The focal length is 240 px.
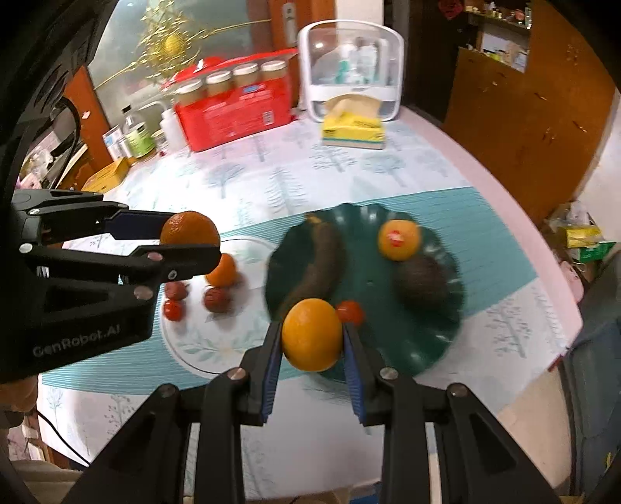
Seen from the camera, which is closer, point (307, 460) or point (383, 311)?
point (307, 460)

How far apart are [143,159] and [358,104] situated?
623mm

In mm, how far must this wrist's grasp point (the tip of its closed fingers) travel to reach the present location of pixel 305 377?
128

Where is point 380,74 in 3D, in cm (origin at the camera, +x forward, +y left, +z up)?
(43.8, -17.6, 49.0)

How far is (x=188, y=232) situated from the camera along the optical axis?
0.384 ft

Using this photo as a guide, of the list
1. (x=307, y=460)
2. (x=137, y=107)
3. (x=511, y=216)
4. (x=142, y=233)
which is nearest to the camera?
(x=142, y=233)

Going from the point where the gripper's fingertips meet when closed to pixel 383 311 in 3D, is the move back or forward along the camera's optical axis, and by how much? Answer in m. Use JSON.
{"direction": "forward", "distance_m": 0.126}

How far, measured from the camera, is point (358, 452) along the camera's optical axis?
0.591 feet

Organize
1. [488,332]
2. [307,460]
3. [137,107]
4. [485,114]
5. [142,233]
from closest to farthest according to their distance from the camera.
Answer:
[142,233]
[307,460]
[488,332]
[137,107]
[485,114]

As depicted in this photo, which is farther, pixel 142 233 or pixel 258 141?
pixel 258 141

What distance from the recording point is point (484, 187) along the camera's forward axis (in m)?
0.383

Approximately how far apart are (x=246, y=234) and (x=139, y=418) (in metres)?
0.311

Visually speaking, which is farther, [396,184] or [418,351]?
[396,184]

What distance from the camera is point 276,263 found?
278 mm

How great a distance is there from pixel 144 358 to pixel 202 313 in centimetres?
10.9

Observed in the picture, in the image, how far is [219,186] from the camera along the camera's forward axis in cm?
41.2

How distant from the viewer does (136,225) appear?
107mm

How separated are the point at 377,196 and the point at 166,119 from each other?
0.584 metres

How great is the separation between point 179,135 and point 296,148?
0.357m

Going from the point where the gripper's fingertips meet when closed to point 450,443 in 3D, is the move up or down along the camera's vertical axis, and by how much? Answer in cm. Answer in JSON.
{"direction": "down", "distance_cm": 1.9}

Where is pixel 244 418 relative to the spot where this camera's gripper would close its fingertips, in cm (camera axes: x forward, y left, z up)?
(-6.4, 2.3, -1.4)

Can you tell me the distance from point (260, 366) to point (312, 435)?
0.172 metres

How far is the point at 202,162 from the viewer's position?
1.557 feet

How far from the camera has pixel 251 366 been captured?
0.087 metres

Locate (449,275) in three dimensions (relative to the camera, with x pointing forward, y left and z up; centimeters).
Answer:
(25.6, -16.9, -1.1)

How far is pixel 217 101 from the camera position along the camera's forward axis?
0.408 metres

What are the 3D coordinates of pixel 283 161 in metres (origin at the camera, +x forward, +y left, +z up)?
(0.441, 0.056, 0.212)
